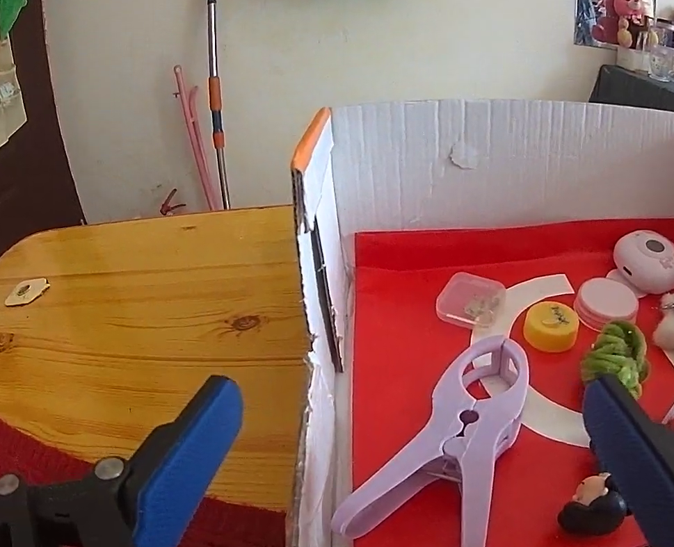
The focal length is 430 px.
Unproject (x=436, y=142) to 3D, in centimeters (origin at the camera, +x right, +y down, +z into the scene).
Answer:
(5.6, -7.6, 23.2)

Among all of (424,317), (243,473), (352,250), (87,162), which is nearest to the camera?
(243,473)

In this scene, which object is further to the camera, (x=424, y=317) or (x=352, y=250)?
(x=352, y=250)

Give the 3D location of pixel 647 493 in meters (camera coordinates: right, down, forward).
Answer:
(0.058, 0.045, 0.059)

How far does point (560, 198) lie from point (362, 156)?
0.130 m

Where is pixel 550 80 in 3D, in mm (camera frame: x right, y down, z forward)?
(617, -580, 1059)

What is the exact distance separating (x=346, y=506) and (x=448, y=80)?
120.5 centimetres

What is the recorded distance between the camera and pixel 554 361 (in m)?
0.190

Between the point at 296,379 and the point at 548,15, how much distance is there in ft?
4.066

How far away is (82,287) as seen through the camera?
0.317 m

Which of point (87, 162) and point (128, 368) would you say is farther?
point (87, 162)

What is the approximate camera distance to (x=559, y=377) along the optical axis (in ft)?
0.596

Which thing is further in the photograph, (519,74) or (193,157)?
(193,157)

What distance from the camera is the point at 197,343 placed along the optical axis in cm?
24.8

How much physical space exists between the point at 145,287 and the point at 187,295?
0.145 ft

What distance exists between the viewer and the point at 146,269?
32.9 centimetres

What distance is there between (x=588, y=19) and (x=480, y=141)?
3.790ft

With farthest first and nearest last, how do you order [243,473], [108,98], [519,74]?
1. [108,98]
2. [519,74]
3. [243,473]

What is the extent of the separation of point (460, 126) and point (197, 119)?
118.2 centimetres

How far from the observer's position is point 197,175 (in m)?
1.323

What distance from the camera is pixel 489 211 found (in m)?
0.250

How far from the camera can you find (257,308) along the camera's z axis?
270 millimetres

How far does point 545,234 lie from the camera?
0.253 metres
